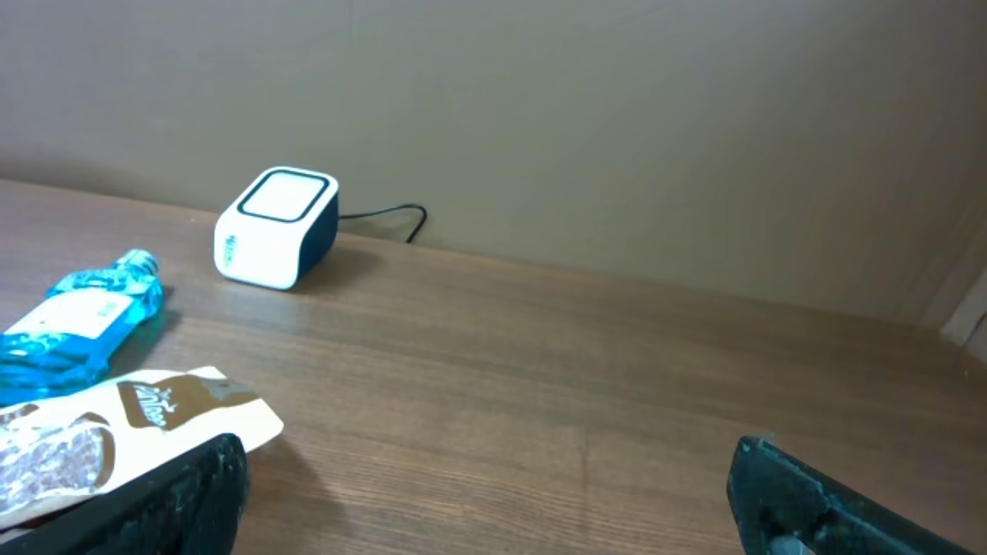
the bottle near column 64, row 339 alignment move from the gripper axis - Left 28 cm; down 10 cm.
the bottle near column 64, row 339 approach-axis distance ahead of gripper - 21 cm.
